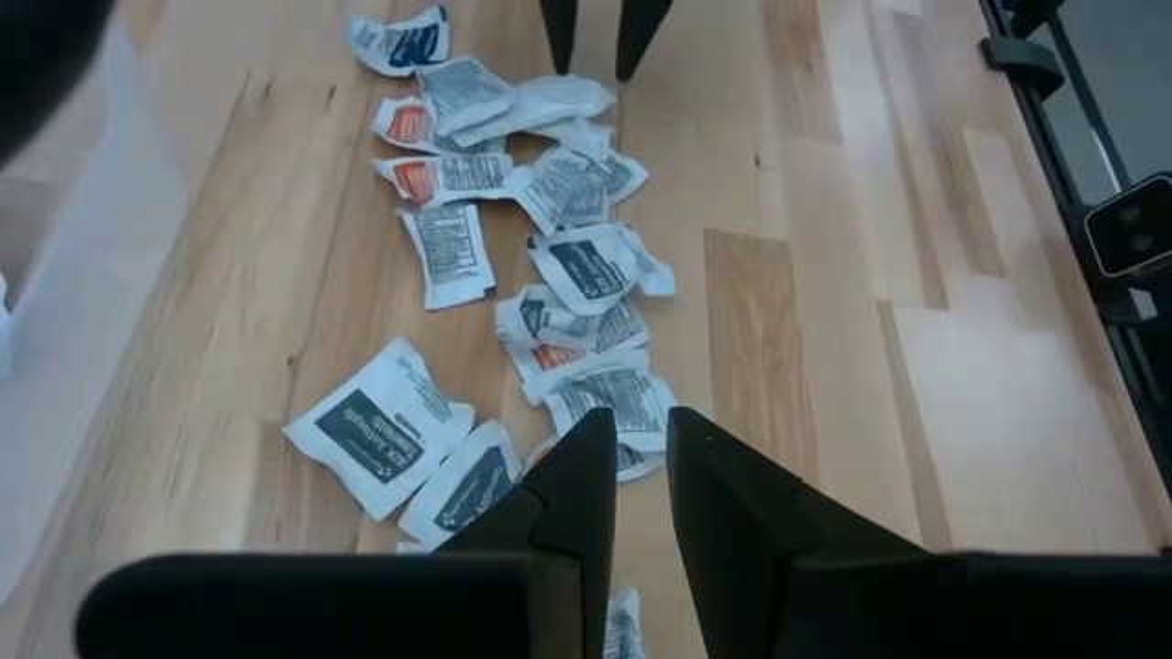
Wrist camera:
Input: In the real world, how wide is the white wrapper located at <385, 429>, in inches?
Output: I'd estimate 1.8 inches.
